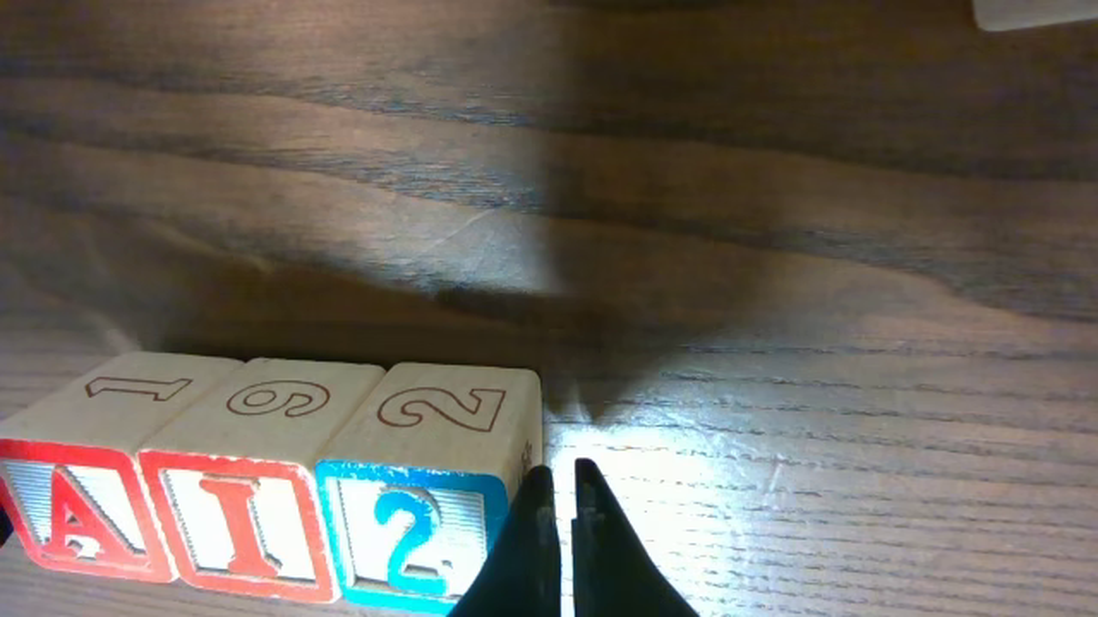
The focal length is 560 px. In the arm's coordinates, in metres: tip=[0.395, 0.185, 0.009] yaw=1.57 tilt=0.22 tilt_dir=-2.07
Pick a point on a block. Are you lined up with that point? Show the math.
Block: at (433, 453)
Going straight down, the gripper lands at: (558, 455)
Offset right in the image: about -0.014 m
Offset up in the image: about 0.016 m
Image right, in the arm's axes = (cos(yaw), sin(yaw)) = (cos(1.57), sin(1.57)) = (0.001, 1.000)
Image up, in the arm's axes = (-sin(yaw), cos(yaw)) = (-1.000, 0.001)
Move = offset right * image right + offset up * image up = -0.014 * (0.001, 1.000) + 0.016 * (-1.000, 0.001) = (-0.016, -0.014) m
New position = tip + move = (0.395, 0.185) + (-0.016, -0.014) = (0.379, 0.171) m
Length of the move = sqrt((-0.016)^2 + (-0.014)^2) = 0.021 m
Lined up (within 0.02 m)? 0.021 >= 0.02, so no
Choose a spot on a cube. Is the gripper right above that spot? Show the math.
Cube: at (230, 460)
Going straight down, the gripper lands at: (558, 455)
Offset right in the image: about -0.045 m
Offset up in the image: about 0.015 m
Image right, in the arm's axes = (cos(yaw), sin(yaw)) = (cos(1.57), sin(1.57)) = (0.001, 1.000)
Image up, in the arm's axes = (-sin(yaw), cos(yaw)) = (-1.000, 0.001)
Move = offset right * image right + offset up * image up = -0.045 * (0.001, 1.000) + 0.015 * (-1.000, 0.001) = (-0.015, -0.045) m
New position = tip + move = (0.395, 0.185) + (-0.015, -0.045) = (0.380, 0.140) m
Length of the move = sqrt((-0.015)^2 + (-0.045)^2) = 0.047 m
Lined up (within 0.02 m)? 0.047 >= 0.02, so no
